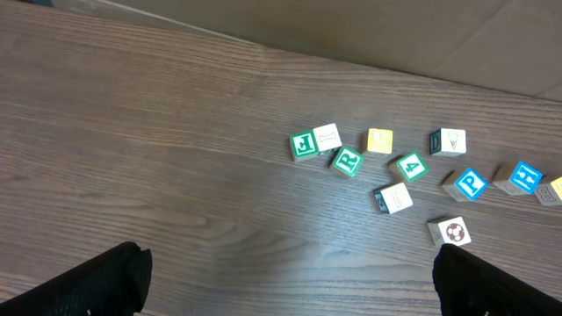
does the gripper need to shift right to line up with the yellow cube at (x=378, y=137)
Yes
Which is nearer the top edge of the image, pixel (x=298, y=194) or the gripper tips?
Pixel (x=298, y=194)
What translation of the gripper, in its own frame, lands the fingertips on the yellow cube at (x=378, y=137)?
Right 12.0 cm, then down 6.1 cm, then forward 26.1 cm
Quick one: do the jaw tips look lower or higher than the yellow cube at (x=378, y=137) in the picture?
Lower
